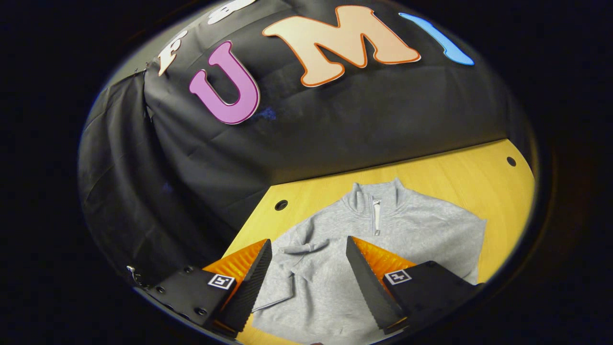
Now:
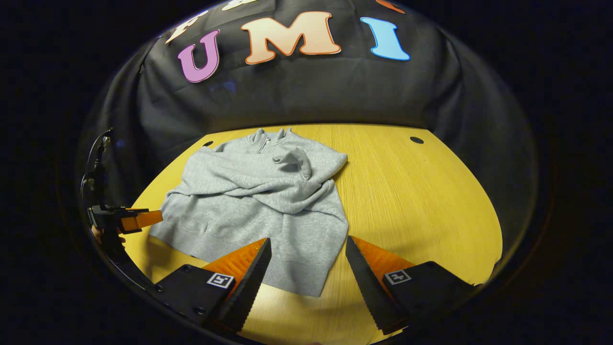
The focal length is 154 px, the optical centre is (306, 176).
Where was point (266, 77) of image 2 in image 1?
[342, 105]
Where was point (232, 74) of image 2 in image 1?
[288, 105]
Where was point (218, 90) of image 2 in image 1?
[273, 132]
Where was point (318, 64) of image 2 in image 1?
[406, 78]
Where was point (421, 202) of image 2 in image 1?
out of view
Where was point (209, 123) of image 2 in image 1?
[271, 173]
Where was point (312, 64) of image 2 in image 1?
[398, 79]
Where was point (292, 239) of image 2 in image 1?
out of view
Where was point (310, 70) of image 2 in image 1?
[399, 88]
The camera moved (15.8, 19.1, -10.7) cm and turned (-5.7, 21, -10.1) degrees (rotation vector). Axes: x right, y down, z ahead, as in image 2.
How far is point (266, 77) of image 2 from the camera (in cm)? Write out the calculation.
Match in image 1: (342, 105)
Lens distortion: too large to triangulate
Depth ≈ 46.7 cm
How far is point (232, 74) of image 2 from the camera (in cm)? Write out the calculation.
Match in image 1: (288, 105)
Lens distortion: too large to triangulate
Depth ≈ 43.8 cm
